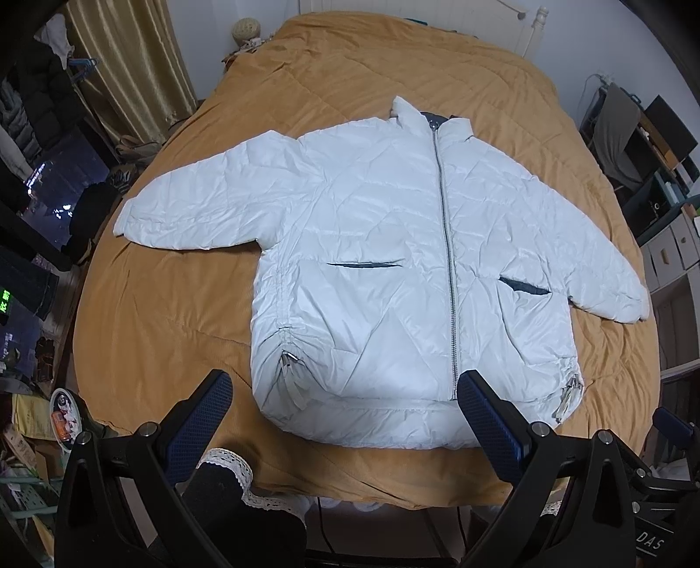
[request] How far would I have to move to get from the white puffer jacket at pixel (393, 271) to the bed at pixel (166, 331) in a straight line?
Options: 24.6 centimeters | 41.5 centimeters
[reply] 41.5 centimeters
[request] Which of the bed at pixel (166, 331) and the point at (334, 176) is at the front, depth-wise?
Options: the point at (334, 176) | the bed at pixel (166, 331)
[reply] the bed at pixel (166, 331)
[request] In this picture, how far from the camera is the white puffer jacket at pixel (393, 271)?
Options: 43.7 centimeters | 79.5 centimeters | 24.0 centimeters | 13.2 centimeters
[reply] 43.7 centimeters
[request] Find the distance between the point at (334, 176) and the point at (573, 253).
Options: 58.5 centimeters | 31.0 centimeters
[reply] 58.5 centimeters
